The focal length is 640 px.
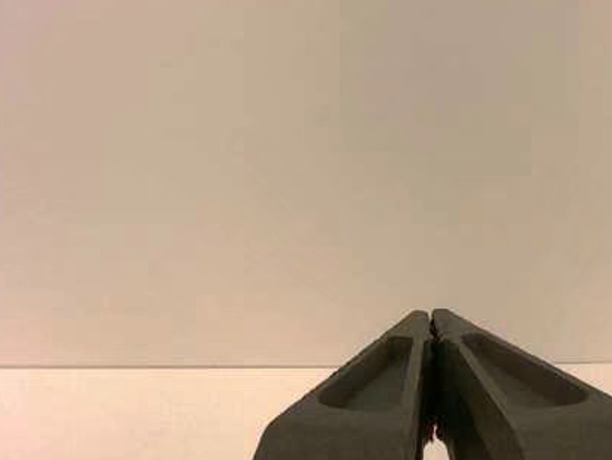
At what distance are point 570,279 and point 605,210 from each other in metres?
0.08

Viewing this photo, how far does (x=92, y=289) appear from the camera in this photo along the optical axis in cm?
67.5

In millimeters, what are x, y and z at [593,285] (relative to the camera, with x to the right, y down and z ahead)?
(284, 55, 598)

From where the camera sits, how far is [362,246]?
0.61 metres

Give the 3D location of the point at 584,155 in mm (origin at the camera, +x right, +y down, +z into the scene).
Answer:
(251, -68, 546)

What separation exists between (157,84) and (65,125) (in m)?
0.10

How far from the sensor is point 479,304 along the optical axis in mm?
622

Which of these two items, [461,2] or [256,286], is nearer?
[461,2]

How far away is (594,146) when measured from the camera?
0.54 metres

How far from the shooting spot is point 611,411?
80 millimetres

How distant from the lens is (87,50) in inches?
22.33

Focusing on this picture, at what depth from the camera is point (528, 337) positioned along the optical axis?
0.63m

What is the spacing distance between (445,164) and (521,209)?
8.6 centimetres

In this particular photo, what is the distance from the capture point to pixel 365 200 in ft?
1.93

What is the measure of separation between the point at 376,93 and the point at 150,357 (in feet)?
1.22

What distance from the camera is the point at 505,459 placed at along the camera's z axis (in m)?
0.08

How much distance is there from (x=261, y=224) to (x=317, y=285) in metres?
0.08

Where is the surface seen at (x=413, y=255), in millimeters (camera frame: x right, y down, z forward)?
(105, 24, 607)

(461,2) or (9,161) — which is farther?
(9,161)

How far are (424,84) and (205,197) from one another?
8.92 inches

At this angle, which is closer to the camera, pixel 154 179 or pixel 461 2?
pixel 461 2
